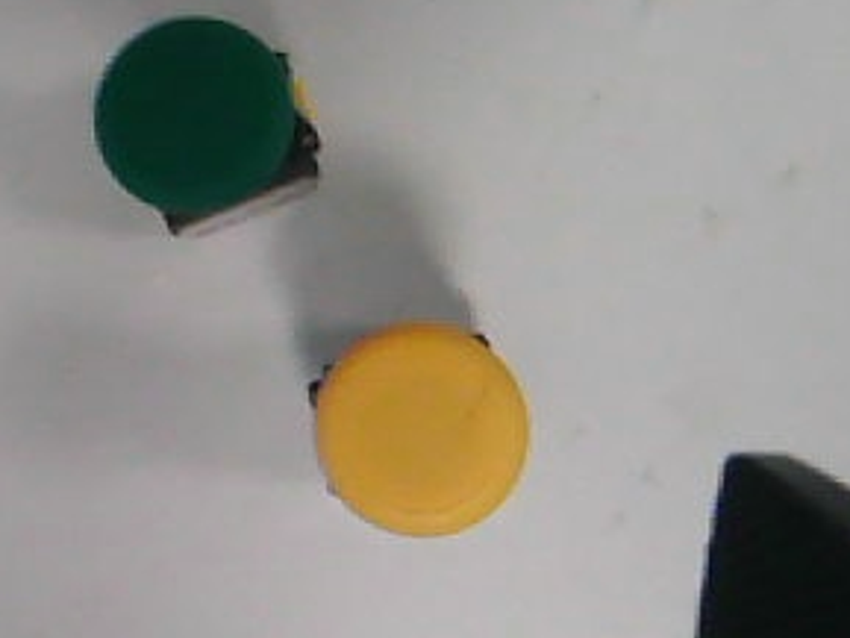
> Wider than 7.4 centimetres? I mean the green button. True or false?
False
> What depth would a depth sensor at the camera report for the white counter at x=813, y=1?
33.8 centimetres
